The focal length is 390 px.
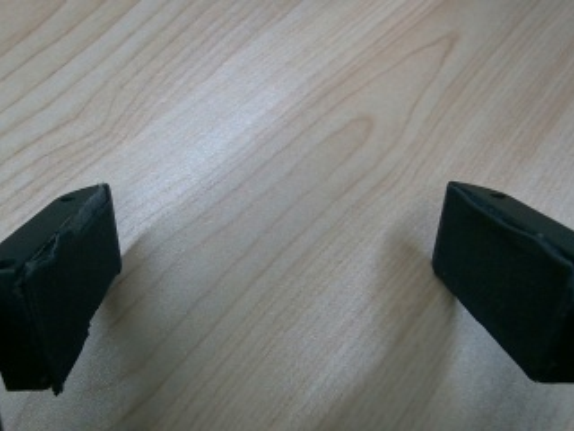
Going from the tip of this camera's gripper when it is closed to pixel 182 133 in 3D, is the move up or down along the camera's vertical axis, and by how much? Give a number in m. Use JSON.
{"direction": "up", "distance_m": 0.020}

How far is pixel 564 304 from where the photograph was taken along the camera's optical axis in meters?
0.065

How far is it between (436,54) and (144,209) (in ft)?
0.354

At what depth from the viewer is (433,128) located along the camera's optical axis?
0.401ft

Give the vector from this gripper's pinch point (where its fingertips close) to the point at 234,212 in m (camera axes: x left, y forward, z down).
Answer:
(0.009, -0.003, 0.004)

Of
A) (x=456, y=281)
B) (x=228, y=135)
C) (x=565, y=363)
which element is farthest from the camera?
(x=228, y=135)

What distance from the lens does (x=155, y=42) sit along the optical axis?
0.127 m

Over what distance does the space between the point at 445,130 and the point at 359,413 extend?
84 millimetres

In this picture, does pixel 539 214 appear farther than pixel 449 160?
No

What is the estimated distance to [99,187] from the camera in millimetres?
82

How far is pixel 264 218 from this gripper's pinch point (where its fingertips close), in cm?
0.6

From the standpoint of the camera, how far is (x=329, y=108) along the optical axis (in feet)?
0.400

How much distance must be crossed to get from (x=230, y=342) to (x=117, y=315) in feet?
0.092

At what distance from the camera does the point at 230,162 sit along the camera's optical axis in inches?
4.36

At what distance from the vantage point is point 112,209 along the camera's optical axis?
8.5 cm

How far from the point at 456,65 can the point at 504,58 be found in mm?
18

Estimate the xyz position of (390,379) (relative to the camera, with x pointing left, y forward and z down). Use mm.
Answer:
(-23, 91, 38)

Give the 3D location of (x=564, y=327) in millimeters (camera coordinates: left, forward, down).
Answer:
(-44, 66, 18)

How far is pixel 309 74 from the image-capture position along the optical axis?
0.127 metres

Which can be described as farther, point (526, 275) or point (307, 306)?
point (307, 306)

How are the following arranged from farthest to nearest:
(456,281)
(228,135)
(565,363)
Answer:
(228,135)
(456,281)
(565,363)

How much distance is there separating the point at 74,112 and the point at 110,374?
78 millimetres

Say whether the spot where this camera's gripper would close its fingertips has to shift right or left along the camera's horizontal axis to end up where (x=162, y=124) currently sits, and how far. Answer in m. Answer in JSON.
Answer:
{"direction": "left", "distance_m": 0.032}

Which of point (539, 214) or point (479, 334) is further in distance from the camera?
point (479, 334)

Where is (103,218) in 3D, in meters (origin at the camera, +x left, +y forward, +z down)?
(0.040, 0.080, 0.001)

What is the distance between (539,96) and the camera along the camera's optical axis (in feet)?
0.430

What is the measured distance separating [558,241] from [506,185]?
52 mm
